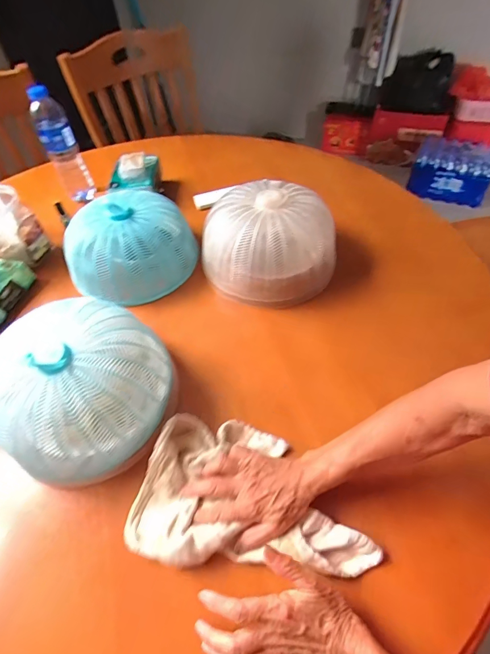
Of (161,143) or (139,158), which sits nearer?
(139,158)

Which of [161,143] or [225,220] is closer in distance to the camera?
[225,220]

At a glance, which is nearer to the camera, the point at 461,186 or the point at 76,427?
the point at 76,427

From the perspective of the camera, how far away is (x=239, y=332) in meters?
0.619

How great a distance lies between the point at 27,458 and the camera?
42.9 centimetres

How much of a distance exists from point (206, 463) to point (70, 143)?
714mm

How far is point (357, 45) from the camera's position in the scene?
1676mm

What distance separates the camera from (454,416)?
0.357m

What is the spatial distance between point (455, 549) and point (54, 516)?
48.4cm

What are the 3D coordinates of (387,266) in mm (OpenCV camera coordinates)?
(287, -121, 745)

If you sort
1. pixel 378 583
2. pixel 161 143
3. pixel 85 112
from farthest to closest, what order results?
pixel 85 112, pixel 161 143, pixel 378 583

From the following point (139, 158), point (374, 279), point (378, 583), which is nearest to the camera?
point (378, 583)

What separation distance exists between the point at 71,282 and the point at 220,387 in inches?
13.96

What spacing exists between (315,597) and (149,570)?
7.77 inches

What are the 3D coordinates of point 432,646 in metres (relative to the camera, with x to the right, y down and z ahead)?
(0.185, 0.314, 0.365)

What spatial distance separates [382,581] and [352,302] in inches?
16.82

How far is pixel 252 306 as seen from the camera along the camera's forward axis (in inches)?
25.17

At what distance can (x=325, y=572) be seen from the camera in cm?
39.5

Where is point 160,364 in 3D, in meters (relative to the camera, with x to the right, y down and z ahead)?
(-0.112, 0.050, 0.494)

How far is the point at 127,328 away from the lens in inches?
18.85

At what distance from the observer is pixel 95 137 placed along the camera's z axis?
122.1 cm

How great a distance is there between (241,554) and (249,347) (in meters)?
0.293

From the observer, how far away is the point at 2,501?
19.24 inches
